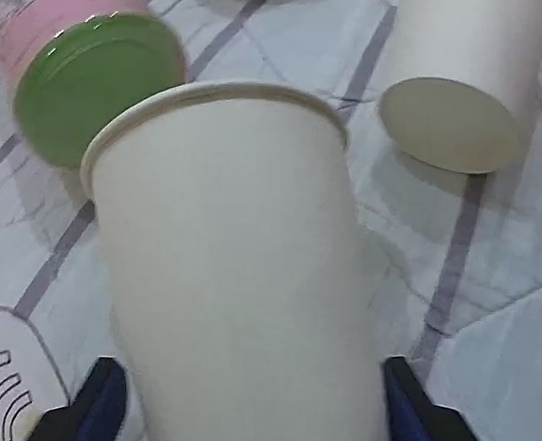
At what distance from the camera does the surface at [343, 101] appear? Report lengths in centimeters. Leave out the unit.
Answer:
18.4
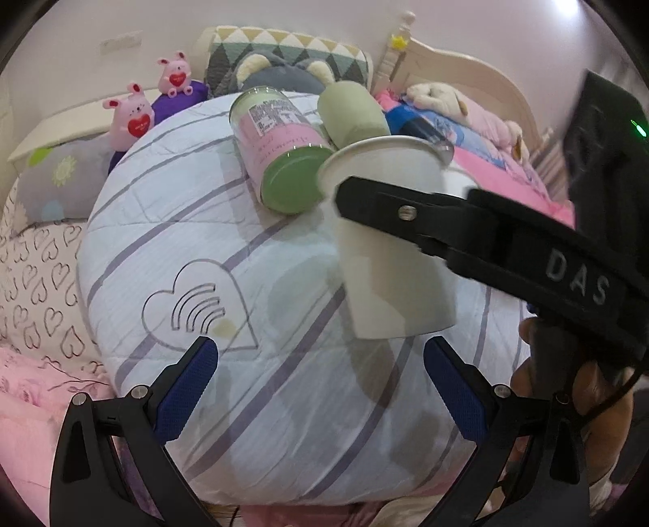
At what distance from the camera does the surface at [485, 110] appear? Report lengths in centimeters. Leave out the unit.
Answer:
104.1
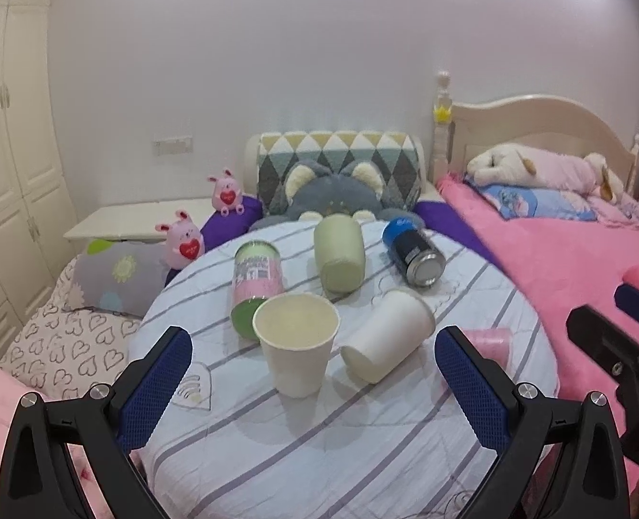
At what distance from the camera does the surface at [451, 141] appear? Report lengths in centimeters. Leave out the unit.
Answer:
117.0
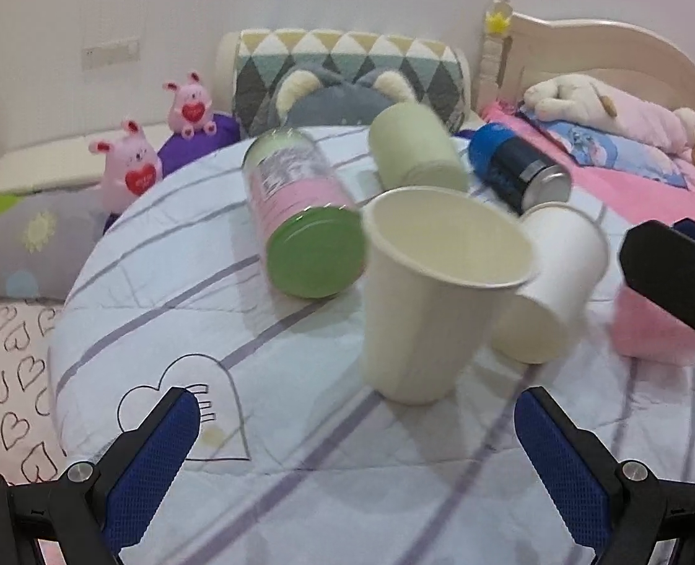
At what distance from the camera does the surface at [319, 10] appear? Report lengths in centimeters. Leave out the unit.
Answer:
94.8
